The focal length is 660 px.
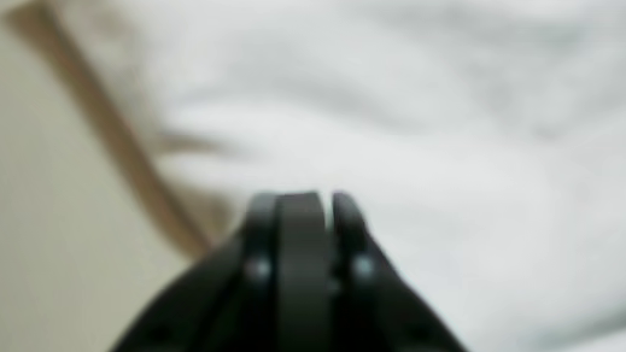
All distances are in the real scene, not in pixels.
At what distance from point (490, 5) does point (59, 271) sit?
13.3cm

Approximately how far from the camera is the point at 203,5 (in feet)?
0.616

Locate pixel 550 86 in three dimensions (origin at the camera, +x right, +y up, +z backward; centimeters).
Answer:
(5.6, 2.1, -16.0)

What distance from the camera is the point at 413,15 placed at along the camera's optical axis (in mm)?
174

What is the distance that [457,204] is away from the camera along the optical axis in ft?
0.509

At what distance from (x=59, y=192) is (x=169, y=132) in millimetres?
43

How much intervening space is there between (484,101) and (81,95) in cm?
11.6

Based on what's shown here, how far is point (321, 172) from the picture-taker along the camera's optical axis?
16.5 centimetres

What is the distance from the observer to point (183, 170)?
168 mm

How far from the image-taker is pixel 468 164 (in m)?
0.159

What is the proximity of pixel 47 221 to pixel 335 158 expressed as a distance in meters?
0.086

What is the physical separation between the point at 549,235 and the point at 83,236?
0.121 m

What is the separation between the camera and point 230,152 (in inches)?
6.64

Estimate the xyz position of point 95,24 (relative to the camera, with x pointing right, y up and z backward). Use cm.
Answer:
(-6.2, 4.2, -19.3)

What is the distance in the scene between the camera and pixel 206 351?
8.3 cm

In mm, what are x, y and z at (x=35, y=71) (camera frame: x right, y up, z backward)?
(-86, 32, -207)

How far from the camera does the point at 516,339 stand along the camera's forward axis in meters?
0.138

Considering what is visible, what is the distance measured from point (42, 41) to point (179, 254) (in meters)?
0.089
